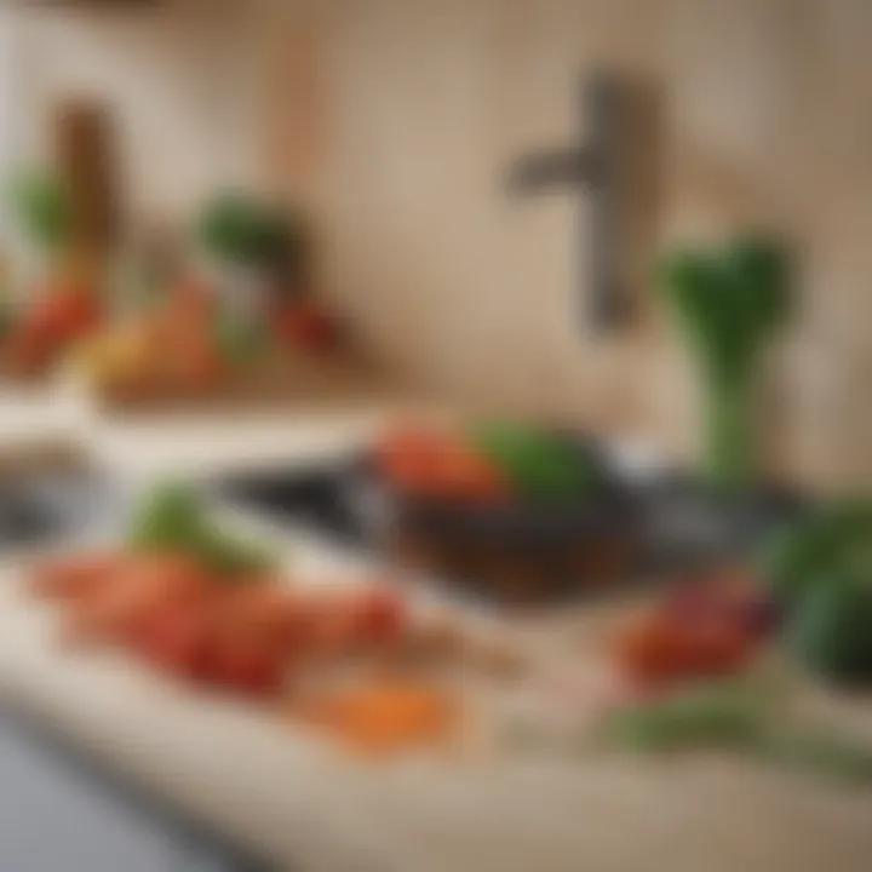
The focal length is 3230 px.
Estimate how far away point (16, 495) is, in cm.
360.2
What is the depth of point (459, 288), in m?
3.981
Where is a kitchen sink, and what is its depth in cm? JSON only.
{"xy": [655, 497], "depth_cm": 345.1}
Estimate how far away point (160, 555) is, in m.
3.125
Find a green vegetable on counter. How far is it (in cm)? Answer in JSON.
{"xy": [730, 339], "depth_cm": 342.5}
